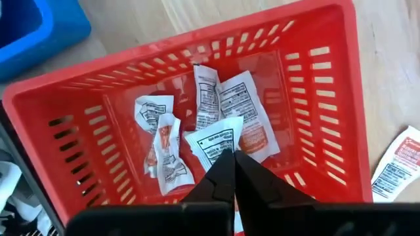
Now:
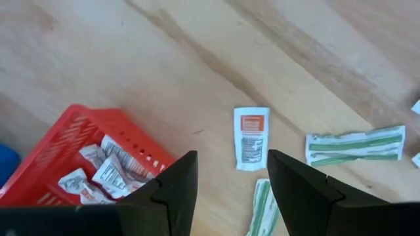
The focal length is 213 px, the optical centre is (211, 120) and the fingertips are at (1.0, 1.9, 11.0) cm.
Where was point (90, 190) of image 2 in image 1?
[173, 132]
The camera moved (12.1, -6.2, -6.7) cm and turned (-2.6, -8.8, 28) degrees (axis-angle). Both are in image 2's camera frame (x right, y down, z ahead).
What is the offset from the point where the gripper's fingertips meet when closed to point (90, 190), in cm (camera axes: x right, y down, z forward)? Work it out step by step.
Same point in image 1: (173, 132)
Lens distortion: small
Without the rotation = (173, 132) rotated by (2.6, 8.8, -28) degrees = (212, 131)
Parallax in x = 212 − 90 = 122 px
Pixels from centre = 212 − 211 = 1 px
Depth = (focal length × move right − pixels from centre × move ahead) ÷ parallax = (213 × 12.1 − 1 × (-6.7)) ÷ 122 = (2577.3 − (-6.7)) ÷ 122 = 2584 ÷ 122 = 21.2 cm
Right of the camera ≈ -12.2 cm
Down from the camera ≈ 7.1 cm
From the fingertips = (right, down, depth) − fingertips = (-12.2, 7.1, 21.2) − (1.0, 1.9, 11.0) = (-13.2, 5.2, 10.2) cm
Would the fingertips close on that exact spot? no
